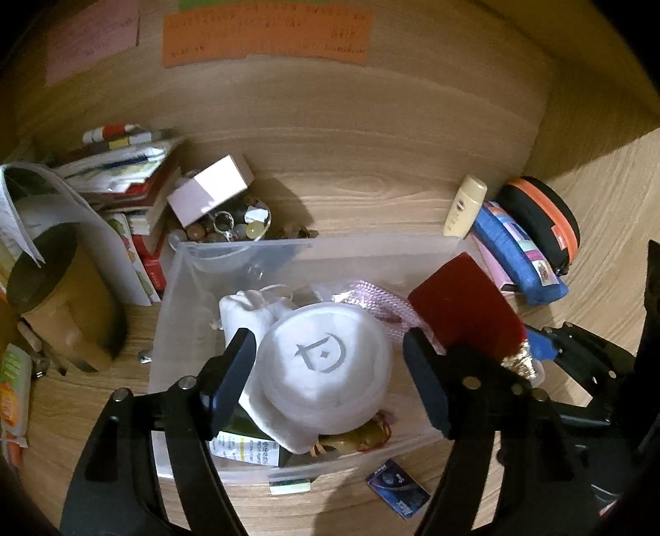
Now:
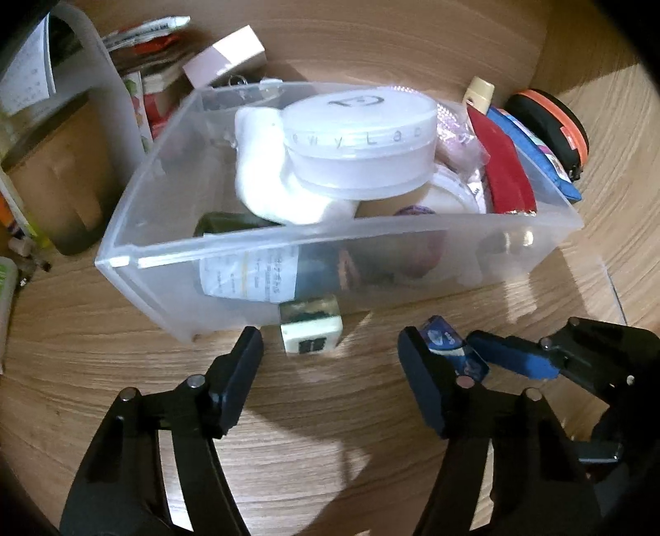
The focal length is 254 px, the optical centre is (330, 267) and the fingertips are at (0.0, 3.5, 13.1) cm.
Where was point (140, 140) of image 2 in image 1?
[135, 274]
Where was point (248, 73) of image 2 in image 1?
[233, 201]
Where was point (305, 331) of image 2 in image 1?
[286, 488]
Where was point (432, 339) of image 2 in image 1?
[385, 480]
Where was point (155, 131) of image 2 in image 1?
[148, 267]
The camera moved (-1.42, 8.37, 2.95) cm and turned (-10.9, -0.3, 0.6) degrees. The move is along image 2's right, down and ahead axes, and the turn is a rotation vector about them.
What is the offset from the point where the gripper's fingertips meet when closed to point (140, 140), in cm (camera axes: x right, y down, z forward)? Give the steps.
Match in image 1: (135, 274)
Lens distortion: too large to triangulate
Estimated depth ≈ 15.4 cm
Right of the camera ≈ -16.5 cm
Down from the camera ≈ -11.0 cm
From the fingertips = (right, down, depth) − fingertips = (-16.5, -11.0, 15.4) − (0.0, 3.5, 13.1) = (-16.5, -14.5, 2.3) cm
If I closed now, would that point be between the fingertips? no
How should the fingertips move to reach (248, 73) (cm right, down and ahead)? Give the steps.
Match in image 1: (233, 201)
Lens distortion: too large to triangulate
Estimated depth ≈ 18.3 cm
Right of the camera ≈ -7.9 cm
Down from the camera ≈ -18.8 cm
From the fingertips = (right, down, depth) − fingertips = (-7.9, -18.8, 18.3) − (0.0, 3.5, 13.1) = (-7.9, -22.3, 5.2) cm
If I closed now, would that point be between the fingertips? no
